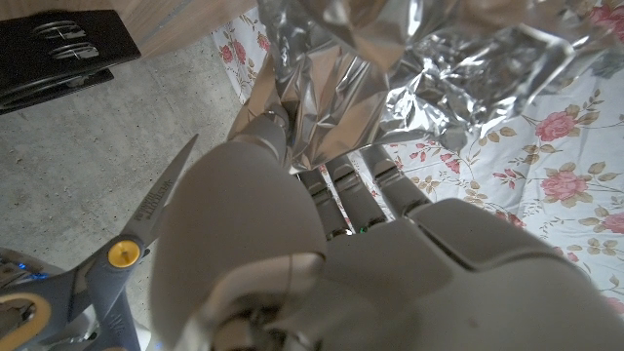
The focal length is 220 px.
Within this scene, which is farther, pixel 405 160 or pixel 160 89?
pixel 160 89

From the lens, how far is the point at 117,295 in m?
0.147

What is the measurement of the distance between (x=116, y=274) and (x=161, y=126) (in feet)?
2.482

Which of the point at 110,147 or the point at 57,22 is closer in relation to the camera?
the point at 57,22

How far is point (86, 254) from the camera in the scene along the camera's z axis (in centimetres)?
63.7

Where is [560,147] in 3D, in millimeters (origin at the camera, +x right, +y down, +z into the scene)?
(449, -54, 387)

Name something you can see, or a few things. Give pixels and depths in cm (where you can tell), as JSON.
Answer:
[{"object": "foil", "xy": [391, 67]}, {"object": "scissor blades", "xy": [151, 211], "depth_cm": 16.2}]

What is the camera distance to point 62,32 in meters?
0.219

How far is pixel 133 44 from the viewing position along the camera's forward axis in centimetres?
27.2

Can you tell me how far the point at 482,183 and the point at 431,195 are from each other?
0.115 meters

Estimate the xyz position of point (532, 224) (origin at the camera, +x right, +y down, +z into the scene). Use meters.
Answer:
(0.502, 0.090, 0.484)

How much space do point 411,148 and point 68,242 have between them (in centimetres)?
96.3

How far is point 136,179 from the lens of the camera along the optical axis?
0.718 metres

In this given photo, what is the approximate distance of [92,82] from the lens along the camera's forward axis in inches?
14.60

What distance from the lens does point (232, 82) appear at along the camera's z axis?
2.739 feet

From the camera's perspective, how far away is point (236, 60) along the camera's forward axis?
74.0 cm

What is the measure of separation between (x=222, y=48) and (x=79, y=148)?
50.3 centimetres

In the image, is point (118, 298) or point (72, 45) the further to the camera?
point (72, 45)
